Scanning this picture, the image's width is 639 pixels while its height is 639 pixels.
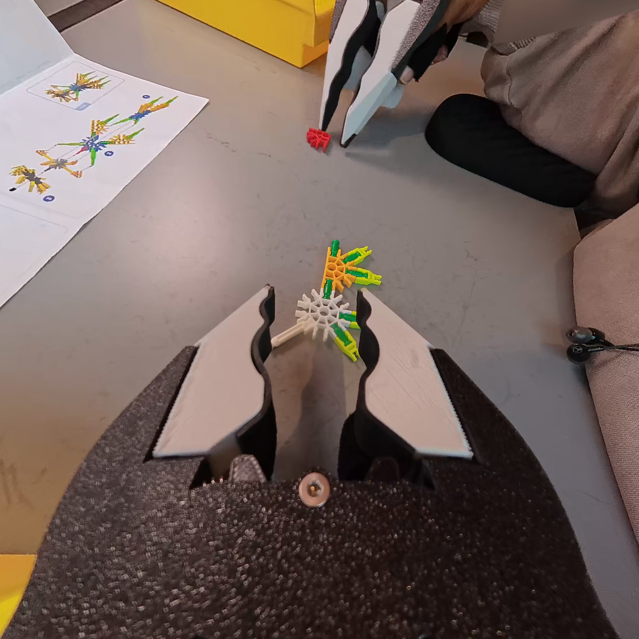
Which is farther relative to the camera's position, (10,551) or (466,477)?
(10,551)

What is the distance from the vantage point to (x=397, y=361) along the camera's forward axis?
88mm

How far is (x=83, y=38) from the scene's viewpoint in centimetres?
29.3

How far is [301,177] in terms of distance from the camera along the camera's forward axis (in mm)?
245

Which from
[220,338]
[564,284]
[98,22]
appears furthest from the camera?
[98,22]

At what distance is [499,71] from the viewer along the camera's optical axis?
26.3cm

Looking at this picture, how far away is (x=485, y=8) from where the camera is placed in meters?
0.23

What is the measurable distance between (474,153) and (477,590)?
13.52 inches

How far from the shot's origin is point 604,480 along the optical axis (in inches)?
6.38

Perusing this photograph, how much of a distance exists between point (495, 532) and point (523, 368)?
17.9 cm

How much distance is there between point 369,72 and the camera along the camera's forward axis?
227mm

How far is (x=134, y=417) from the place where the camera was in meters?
0.07

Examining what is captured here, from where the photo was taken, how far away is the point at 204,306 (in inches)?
6.96

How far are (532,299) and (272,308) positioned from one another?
0.708 ft

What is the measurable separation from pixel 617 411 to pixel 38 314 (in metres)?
0.35

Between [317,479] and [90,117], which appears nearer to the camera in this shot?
[317,479]

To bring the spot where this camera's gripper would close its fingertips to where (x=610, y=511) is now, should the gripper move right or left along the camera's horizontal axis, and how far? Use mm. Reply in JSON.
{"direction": "right", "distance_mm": 168}

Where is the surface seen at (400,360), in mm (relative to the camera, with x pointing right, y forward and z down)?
(27, 89, 14)

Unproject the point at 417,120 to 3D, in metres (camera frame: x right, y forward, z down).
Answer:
(0.116, 0.316, -0.235)

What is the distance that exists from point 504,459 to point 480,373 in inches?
5.46

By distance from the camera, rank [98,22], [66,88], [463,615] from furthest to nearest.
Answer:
[98,22], [66,88], [463,615]

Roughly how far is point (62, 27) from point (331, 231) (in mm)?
394

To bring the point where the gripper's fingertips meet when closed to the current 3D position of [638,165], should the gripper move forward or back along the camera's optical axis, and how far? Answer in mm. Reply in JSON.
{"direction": "forward", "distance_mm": 100}

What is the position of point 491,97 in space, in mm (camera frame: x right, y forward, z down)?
(182, 283, -234)

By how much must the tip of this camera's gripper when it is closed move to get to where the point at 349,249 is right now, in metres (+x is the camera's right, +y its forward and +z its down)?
(0.024, 0.063, -0.042)

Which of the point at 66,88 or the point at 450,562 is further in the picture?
the point at 66,88

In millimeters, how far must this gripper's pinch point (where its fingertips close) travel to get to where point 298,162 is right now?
169
